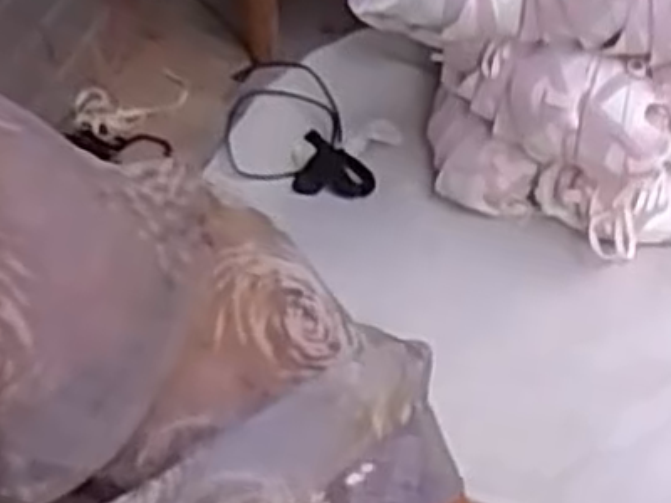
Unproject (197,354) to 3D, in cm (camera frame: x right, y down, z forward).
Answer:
(-3.1, 2.5, 28.1)

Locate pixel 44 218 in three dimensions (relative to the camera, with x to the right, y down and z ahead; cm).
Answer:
(-5.9, -0.7, 25.6)

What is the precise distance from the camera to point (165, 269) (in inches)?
10.84

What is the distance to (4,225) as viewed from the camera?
24.6cm

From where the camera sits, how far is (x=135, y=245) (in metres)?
0.277

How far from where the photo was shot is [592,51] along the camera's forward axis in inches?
42.94

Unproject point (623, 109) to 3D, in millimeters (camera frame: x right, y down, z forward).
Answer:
(285, -143, 1067)

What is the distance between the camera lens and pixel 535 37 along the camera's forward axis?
3.644ft

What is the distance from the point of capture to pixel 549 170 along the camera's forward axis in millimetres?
1207

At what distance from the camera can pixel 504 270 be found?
1.198m

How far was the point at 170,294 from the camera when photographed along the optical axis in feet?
0.894

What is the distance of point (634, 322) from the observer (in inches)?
42.46
